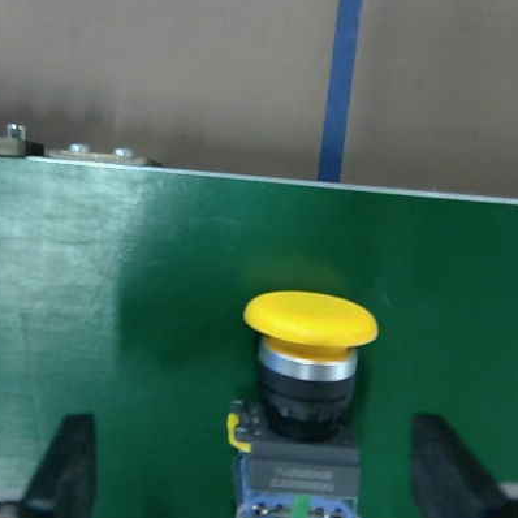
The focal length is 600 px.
Q: the yellow-capped button relative to the jaws, all three axes please
A: Right: 0.019 m; up: 0.022 m; forward: 0.032 m
